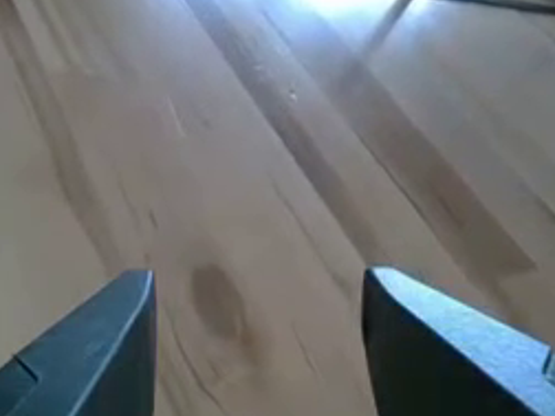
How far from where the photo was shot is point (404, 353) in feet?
0.30

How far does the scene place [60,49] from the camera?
0.27m

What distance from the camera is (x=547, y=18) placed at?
568 millimetres

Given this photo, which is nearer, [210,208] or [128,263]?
[128,263]

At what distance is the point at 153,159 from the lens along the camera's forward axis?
0.24 meters

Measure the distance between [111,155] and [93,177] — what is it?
0.045 ft

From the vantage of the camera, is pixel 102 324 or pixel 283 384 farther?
pixel 283 384

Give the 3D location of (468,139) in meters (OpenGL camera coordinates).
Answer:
(0.092, 0.034, -0.358)

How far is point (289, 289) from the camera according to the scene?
22.8cm

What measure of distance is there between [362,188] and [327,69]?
0.09 metres

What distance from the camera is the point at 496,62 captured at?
452 mm

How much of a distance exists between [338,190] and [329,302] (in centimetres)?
6.0

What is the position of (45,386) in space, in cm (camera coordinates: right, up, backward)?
(-2.2, -1.7, -6.6)

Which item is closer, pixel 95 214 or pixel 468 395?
pixel 468 395

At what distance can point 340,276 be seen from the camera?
9.63 inches

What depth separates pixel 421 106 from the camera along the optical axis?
14.28 inches

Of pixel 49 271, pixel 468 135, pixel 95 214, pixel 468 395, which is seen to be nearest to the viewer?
pixel 468 395

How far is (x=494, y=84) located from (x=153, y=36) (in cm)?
21.7

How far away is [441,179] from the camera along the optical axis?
1.052 ft

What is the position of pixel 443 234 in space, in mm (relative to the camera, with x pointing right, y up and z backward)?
(64, -10, -289)

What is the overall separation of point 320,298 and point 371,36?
0.21 metres

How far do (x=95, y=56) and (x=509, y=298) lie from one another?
183mm

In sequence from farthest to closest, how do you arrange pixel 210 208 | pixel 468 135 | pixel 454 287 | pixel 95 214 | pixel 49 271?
pixel 468 135, pixel 454 287, pixel 210 208, pixel 95 214, pixel 49 271
